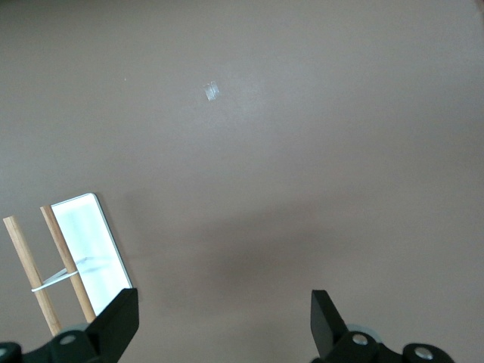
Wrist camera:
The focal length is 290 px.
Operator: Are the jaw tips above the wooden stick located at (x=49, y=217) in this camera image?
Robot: no
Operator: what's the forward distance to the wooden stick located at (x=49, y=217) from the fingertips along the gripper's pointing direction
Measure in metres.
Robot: 0.299
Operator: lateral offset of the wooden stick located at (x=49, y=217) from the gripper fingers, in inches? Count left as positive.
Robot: +11.9
